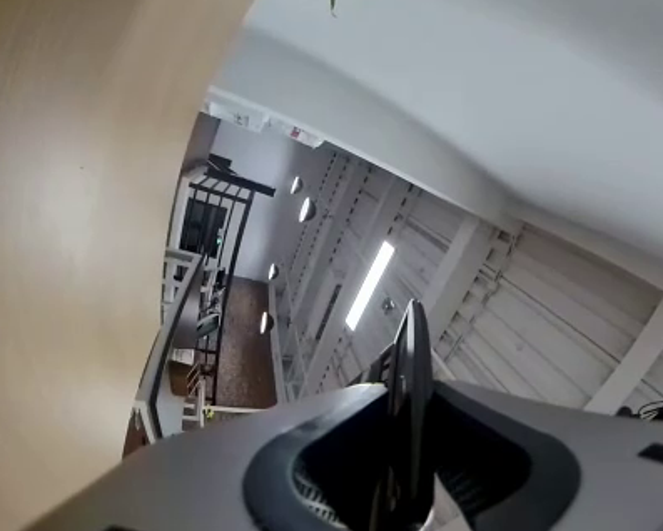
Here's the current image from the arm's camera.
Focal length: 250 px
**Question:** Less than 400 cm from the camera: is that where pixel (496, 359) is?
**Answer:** yes

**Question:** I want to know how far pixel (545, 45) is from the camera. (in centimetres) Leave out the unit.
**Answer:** 23.6

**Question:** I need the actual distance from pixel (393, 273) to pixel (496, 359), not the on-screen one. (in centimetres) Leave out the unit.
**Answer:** 191.9

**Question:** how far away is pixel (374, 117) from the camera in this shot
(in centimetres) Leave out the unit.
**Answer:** 112.0

